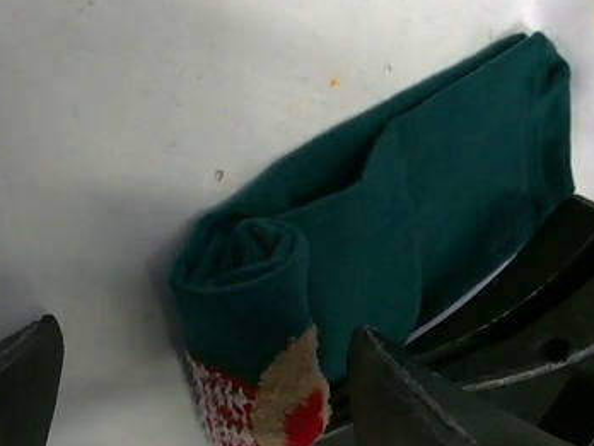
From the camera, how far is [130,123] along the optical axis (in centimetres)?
14.7

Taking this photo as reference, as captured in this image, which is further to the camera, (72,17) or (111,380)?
(111,380)

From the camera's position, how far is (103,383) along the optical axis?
162 millimetres

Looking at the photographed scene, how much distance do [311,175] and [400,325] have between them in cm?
6.6

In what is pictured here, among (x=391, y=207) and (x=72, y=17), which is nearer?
(x=72, y=17)

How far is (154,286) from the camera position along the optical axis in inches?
6.48

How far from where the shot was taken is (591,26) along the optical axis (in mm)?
272

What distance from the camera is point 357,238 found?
198mm

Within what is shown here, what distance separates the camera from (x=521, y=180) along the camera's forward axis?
0.865 ft

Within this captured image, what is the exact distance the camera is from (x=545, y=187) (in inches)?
10.85

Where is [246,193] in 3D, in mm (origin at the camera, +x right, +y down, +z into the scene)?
(-13, -7, 175)

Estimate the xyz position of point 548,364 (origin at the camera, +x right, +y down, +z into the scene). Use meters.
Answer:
(0.068, 0.039, 0.188)

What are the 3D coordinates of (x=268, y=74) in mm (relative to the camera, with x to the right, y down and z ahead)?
(-7, -37, 170)

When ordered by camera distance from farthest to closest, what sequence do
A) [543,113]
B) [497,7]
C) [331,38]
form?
1. [543,113]
2. [497,7]
3. [331,38]

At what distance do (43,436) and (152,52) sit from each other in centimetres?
8.5

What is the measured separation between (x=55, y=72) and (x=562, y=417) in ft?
0.546

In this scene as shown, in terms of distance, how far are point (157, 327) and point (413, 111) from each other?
9.9 cm

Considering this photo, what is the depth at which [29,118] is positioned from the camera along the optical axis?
0.131m

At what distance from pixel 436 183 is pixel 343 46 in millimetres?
63

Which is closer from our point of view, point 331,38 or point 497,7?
point 331,38

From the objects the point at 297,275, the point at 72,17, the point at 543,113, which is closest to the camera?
the point at 72,17

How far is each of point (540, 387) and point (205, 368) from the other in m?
0.099

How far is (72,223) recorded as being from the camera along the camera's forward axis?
144 mm
